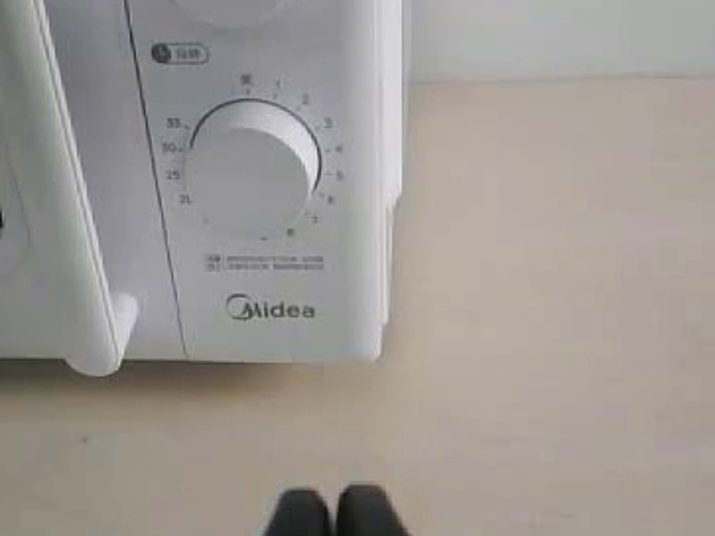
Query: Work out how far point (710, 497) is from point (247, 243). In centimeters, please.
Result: 18.8 centimeters
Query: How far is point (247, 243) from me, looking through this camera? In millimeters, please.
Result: 354 millimeters
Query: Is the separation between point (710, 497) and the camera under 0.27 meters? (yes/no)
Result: no
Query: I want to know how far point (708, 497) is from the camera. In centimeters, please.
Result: 34.6 centimeters
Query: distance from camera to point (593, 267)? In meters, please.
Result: 0.469 meters
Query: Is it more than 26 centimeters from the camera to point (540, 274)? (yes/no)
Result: yes
